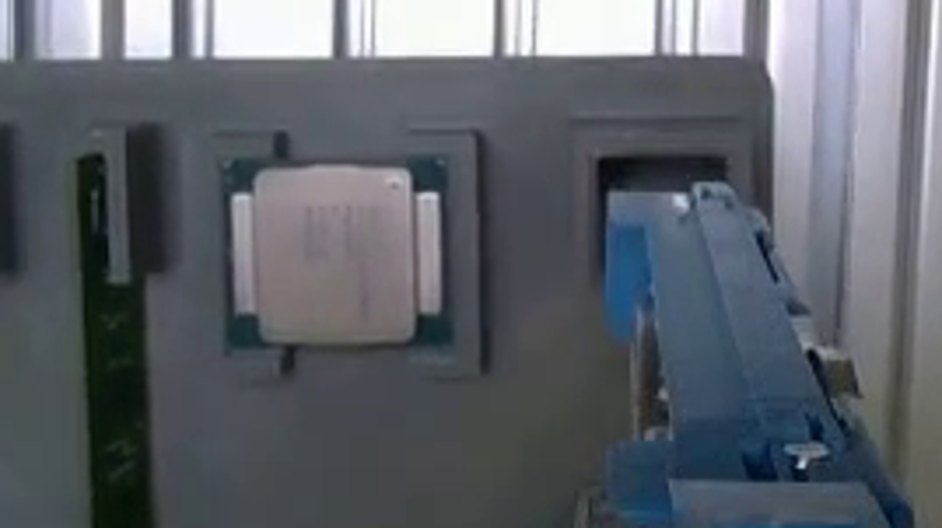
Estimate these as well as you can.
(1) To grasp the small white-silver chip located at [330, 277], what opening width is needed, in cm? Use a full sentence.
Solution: To fit around the small white-silver chip located at [330, 277], the fingers should spread 4.1 centimetres.
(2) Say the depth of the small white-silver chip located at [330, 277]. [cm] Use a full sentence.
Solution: The distance between the lens and the small white-silver chip located at [330, 277] is 32.4 centimetres.
